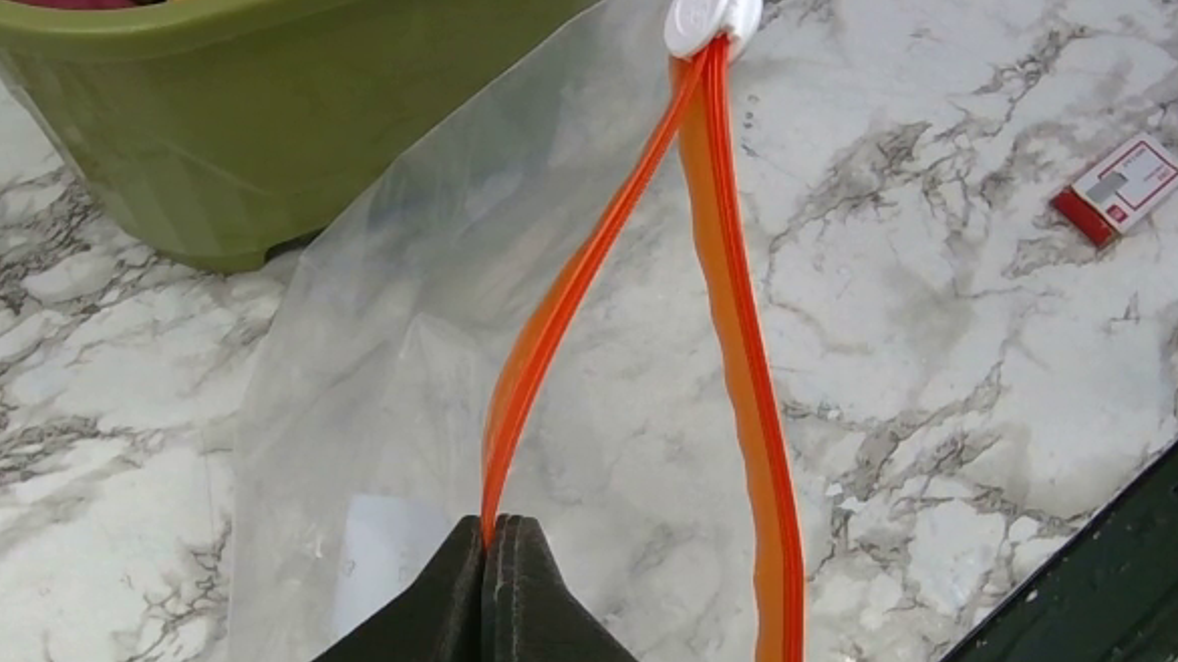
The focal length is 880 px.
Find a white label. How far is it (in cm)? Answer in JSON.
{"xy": [1128, 182], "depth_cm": 46.5}
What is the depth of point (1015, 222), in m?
0.47
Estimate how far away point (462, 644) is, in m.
0.09
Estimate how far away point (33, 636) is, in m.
0.34
